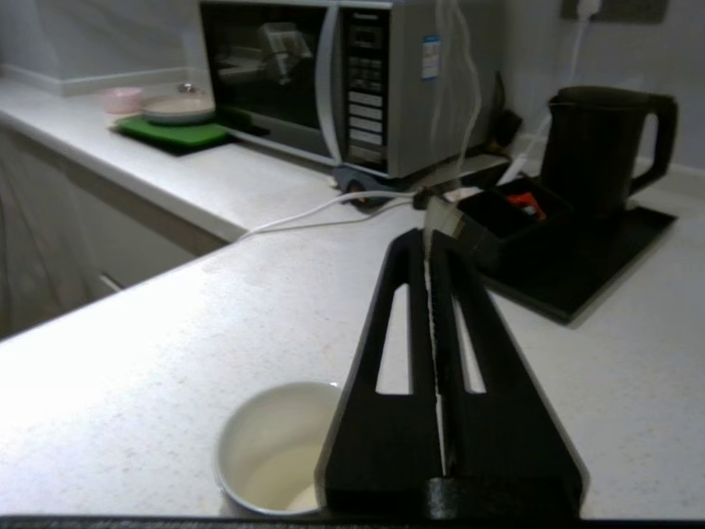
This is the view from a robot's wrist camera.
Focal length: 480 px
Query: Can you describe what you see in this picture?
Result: A pale speckled kitchen counter holds a silver and black microwave, a dark kettle on a black tray, a white cup and some dishes on a green mat or board, with black gripper fingers in the foreground.
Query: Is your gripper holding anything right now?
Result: Nothing can clearly be seen held in the gripper, whose black fingers are nearly closed.
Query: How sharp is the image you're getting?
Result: Somewhat soft and grainy
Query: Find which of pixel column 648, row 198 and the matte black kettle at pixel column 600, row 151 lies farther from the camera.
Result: pixel column 648, row 198
